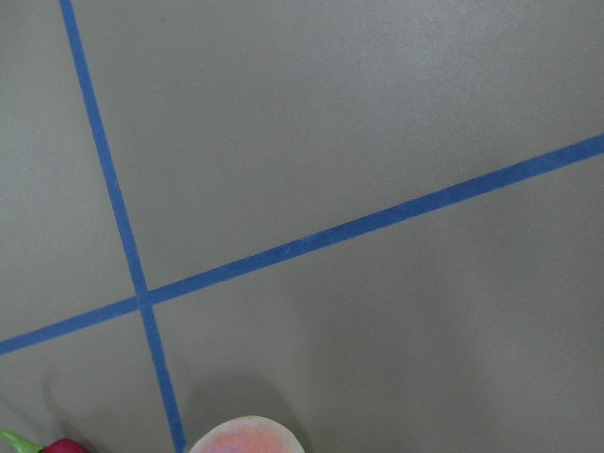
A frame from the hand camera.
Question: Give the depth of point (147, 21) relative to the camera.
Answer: approximately 0.317 m

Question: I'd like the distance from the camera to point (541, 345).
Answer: approximately 0.239 m

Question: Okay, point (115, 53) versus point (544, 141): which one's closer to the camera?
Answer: point (544, 141)

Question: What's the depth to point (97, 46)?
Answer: approximately 0.327 m

